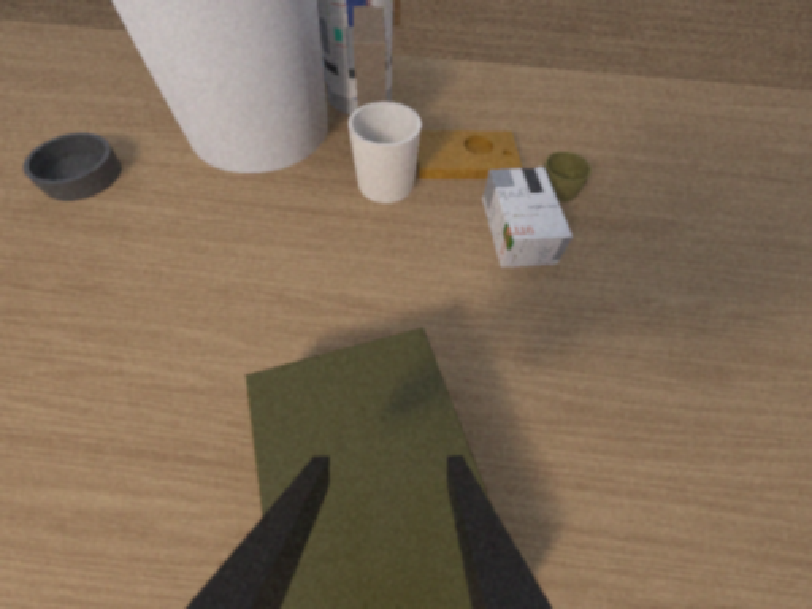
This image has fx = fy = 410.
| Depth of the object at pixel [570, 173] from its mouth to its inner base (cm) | 1.8 |
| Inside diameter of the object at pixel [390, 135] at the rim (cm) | 4.4 |
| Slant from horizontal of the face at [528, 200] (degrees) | 0 |
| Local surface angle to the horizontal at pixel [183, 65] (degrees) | 88 |
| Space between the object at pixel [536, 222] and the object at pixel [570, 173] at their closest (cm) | 0.9 |
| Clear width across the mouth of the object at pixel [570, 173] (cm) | 3.1 |
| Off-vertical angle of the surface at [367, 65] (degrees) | 0 |
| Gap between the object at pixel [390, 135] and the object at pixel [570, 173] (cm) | 9.6 |
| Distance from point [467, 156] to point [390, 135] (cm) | 6.2 |
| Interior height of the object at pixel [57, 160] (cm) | 1.5 |
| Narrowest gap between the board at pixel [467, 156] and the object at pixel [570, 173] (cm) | 1.4 |
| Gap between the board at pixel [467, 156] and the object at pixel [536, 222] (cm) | 2.2 |
